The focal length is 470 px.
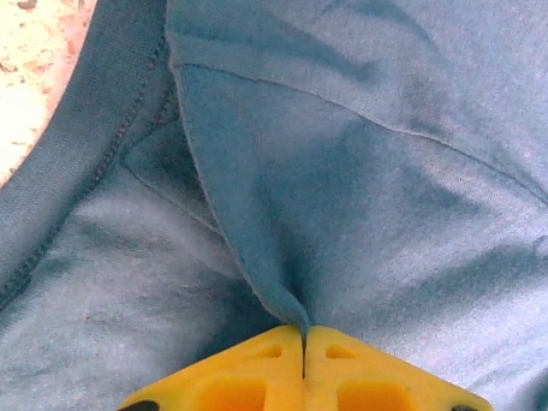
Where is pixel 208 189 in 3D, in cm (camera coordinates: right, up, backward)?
(-1.7, 0.4, -12.4)

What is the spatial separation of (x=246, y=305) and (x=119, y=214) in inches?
1.79

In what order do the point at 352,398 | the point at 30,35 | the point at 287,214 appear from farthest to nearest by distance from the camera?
the point at 287,214
the point at 30,35
the point at 352,398

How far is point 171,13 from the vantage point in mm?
116

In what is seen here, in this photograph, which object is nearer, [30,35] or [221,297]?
[30,35]

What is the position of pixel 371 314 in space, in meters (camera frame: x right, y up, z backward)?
(0.031, -0.034, -0.147)

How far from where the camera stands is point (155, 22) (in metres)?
0.117

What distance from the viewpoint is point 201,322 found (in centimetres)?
14.0

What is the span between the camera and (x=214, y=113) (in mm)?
124

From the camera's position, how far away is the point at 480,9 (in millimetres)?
137

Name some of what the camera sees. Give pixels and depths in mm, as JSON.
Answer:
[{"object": "t-shirt", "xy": [394, 135], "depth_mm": 138}]

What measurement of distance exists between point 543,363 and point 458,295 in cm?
6.0

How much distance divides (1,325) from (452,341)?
5.29 inches

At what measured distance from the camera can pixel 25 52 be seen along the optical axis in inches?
4.51

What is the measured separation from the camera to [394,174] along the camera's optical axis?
13.9 cm

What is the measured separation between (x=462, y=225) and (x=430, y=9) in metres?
0.068

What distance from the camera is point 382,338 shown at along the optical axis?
0.149m

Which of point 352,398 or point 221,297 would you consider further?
point 221,297
